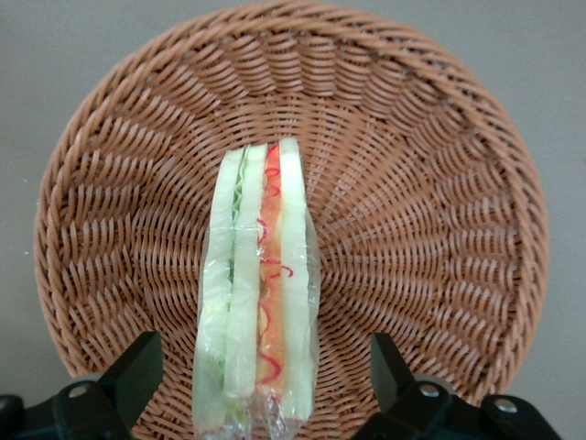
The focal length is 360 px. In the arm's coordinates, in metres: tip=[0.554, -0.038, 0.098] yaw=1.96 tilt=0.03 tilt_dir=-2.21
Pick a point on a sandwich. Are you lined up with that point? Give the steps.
Sandwich: at (259, 293)
Where the gripper would land: (269, 338)
Gap right in the picture ~ -0.003 m
Gap up in the picture ~ 0.024 m
Picture right, in the arm's axes = (cos(yaw), sin(yaw)) = (cos(1.96), sin(1.96)) = (-0.379, 0.925)
Picture up, in the arm's axes = (-sin(yaw), cos(yaw)) = (-0.925, -0.379)
Move = gap right * picture right + gap up * picture up = -0.003 * (-0.379, 0.925) + 0.024 * (-0.925, -0.379) = (-0.021, -0.012) m
Target = tip + move = (0.554, -0.038) + (-0.021, -0.012) = (0.533, -0.050) m
Length of the move = sqrt((-0.021)**2 + (-0.012)**2) = 0.024 m
Lined up (within 0.02 m)? 0.024 >= 0.02, so no
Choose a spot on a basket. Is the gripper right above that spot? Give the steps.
Basket: at (430, 210)
Where the gripper would land: (269, 338)
Gap right in the picture ~ 0.102 m
Gap up in the picture ~ 0.050 m
Picture right, in the arm's axes = (cos(yaw), sin(yaw)) = (cos(1.96), sin(1.96)) = (-0.379, 0.925)
Picture up, in the arm's axes = (-sin(yaw), cos(yaw)) = (-0.925, -0.379)
Move = gap right * picture right + gap up * picture up = 0.102 * (-0.379, 0.925) + 0.050 * (-0.925, -0.379) = (-0.085, 0.075) m
Target = tip + move = (0.554, -0.038) + (-0.085, 0.075) = (0.469, 0.037) m
Length of the move = sqrt((-0.085)**2 + 0.075**2) = 0.113 m
Lined up (within 0.02 m)? 0.113 >= 0.02, so no
